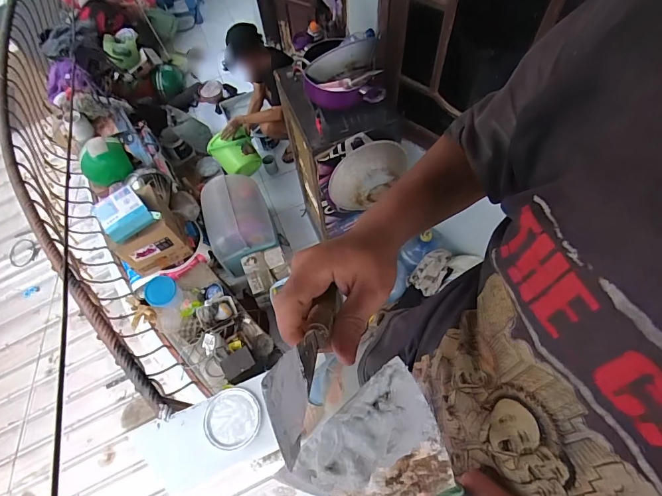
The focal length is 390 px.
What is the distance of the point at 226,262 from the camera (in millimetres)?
2196

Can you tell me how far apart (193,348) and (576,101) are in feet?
6.060

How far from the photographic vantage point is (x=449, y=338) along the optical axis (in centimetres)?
34.4

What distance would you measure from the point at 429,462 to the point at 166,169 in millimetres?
2471

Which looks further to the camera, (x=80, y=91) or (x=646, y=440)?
(x=80, y=91)

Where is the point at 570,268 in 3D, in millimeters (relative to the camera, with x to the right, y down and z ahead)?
(128, 11, 209)

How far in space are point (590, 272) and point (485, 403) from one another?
0.129 meters

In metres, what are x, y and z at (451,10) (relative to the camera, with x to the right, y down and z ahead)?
(0.394, -0.775, 1.271)

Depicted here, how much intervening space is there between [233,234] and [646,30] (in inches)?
77.30

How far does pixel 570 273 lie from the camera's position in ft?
0.684

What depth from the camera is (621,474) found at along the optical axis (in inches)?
8.24

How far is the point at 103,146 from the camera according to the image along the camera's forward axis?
2.020 metres

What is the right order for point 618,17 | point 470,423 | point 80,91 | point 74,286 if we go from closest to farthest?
1. point 618,17
2. point 470,423
3. point 74,286
4. point 80,91

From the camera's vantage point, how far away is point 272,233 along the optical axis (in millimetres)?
2244

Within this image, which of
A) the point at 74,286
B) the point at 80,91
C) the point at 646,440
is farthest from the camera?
the point at 80,91

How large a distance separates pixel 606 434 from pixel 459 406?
0.319 feet

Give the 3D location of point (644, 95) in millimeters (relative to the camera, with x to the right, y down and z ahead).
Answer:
(158, -77, 196)

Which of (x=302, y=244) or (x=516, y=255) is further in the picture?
(x=302, y=244)

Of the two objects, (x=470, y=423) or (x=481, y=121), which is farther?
(x=481, y=121)

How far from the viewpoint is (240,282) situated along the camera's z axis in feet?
7.739

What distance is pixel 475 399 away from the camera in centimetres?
28.2

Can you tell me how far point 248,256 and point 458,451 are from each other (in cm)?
191.1

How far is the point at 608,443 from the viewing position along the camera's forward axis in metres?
0.211
